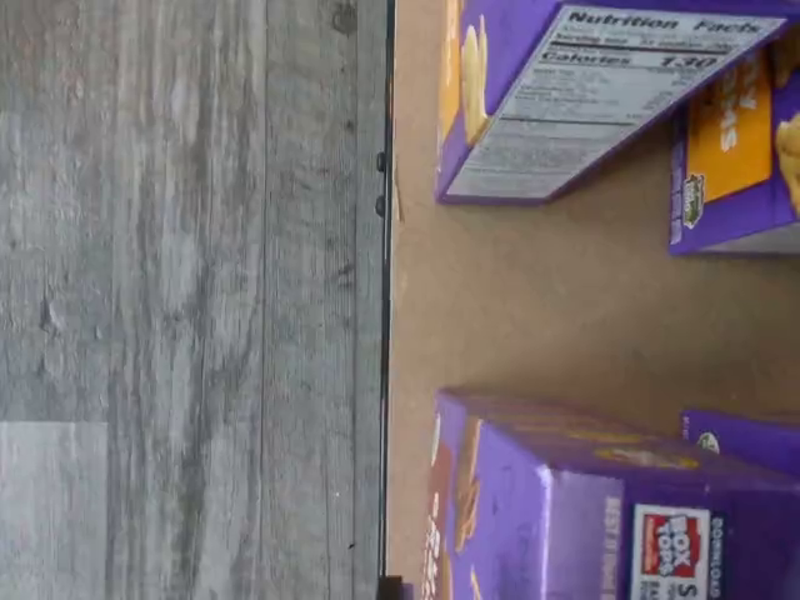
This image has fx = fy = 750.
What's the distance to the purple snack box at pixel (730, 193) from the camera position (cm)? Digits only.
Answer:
27.6
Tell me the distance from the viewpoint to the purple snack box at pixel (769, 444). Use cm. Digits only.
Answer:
25.9
